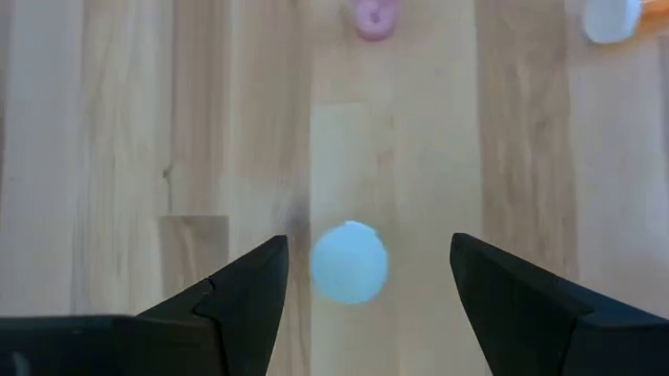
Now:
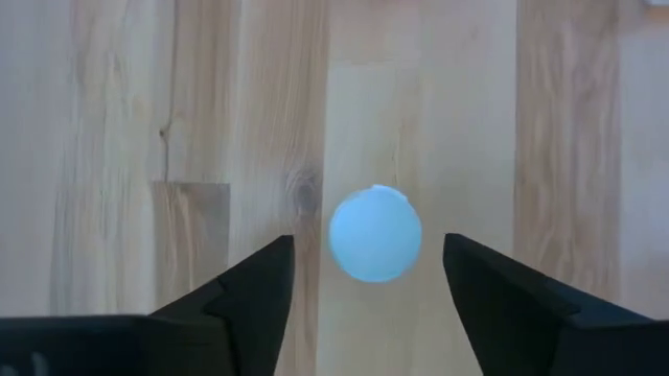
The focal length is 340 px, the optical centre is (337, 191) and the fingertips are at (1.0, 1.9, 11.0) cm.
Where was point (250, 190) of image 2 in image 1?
[246, 220]
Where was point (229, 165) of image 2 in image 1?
[226, 200]
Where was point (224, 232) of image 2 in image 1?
[224, 258]
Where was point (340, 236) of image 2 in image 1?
[320, 267]
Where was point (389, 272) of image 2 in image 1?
[366, 295]
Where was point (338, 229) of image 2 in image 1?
[318, 261]
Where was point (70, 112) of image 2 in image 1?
[82, 159]
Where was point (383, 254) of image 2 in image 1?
[356, 281]
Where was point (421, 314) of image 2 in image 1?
[402, 328]
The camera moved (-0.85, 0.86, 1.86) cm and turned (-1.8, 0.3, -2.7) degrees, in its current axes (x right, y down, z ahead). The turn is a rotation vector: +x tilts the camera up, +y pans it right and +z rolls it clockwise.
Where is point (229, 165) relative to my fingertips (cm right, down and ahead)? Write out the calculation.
Same point in image 1: (226, 200)
Lens distortion: small
Corrected for the turn = (226, 200) rotated by (1.8, -0.3, 2.7) degrees = (224, 184)
Shift in y = 184 - 165 = 19 px
Pixels from centre = 184 - 191 = -7 px
Depth = (focal length * move down - pixels from centre * move ahead) / shift = (340 * 0.86 - (-7) * 1.86) / 19 = (292.4 - (-13.02)) / 19 = 305.42 / 19 = 16.1 cm
Right of the camera = (x - centre x) * depth / focal length = (229 - 337) * 16.1 / 340 = -5.1 cm
Down from the camera = (y - centre y) * depth / focal length = (165 - 191) * 16.1 / 340 = -1.2 cm
From the fingertips = (right, down, depth) - fingertips = (-5.1, -1.2, 16.1) - (1.0, 1.9, 11.0) = (-6.1, -3.1, 5.1) cm
Between the fingers? no
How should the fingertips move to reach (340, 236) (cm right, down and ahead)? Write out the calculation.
Same point in image 1: (320, 267)
Lens distortion: small
Corrected for the turn = (320, 267) rotated by (1.8, -0.3, 2.7) degrees = (315, 255)
Shift in x = 315 - 340 = -25 px
Pixels from centre = 315 - 337 = -22 px
Depth = (focal length * move right - pixels from centre * move ahead) / shift = (340 * (-0.85) - (-22) * 1.86) / (-25) = (-289 - (-40.92)) / (-25) = -248.08 / (-25) = 9.9 cm
Right of the camera = (x - centre x) * depth / focal length = (340 - 337) * 9.9 / 340 = 0.1 cm
Down from the camera = (y - centre y) * depth / focal length = (236 - 191) * 9.9 / 340 = 1.3 cm
From the fingertips = (right, down, depth) - fingertips = (0.1, 1.3, 9.9) - (1.0, 1.9, 11.0) = (-0.9, -0.6, -1.1) cm
Between the fingers? yes
